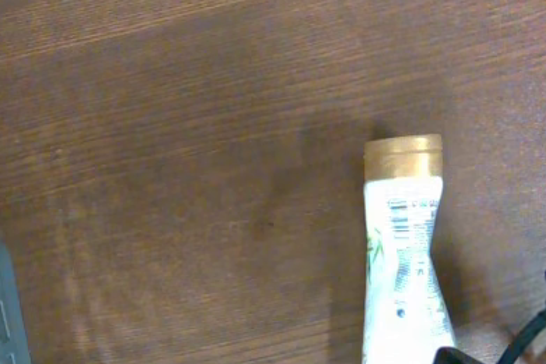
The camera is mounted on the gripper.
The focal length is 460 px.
to get centred horizontally in the frame, the gold cap at [407, 156] needs to go left.
With the camera unmoved, the horizontal direction the tube must move in to be centred is left.
Along the image's vertical axis, the tube is displaced from the gold cap at [407, 156] in this direction: down.
